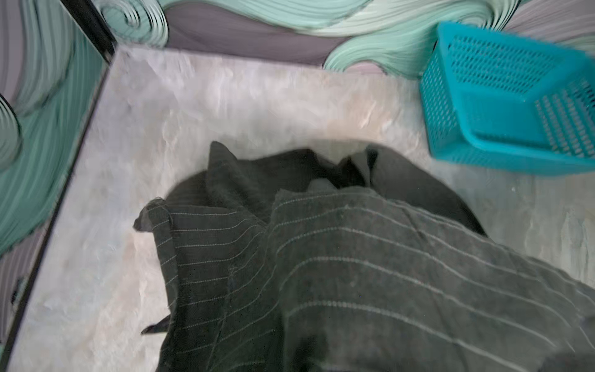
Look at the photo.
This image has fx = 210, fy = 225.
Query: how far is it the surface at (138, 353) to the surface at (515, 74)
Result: Between the surface at (138, 353) and the surface at (515, 74), the distance is 84.8 cm.
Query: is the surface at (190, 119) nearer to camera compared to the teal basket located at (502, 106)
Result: yep
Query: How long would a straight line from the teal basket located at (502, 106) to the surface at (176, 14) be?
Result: Taking depth into account, the teal basket located at (502, 106) and the surface at (176, 14) are 73.4 cm apart.
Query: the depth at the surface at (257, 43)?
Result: The range from the camera to the surface at (257, 43) is 43.3 cm.
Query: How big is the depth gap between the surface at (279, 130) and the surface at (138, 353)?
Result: Relative to the camera, the surface at (279, 130) is deeper than the surface at (138, 353) by 13.1 cm.
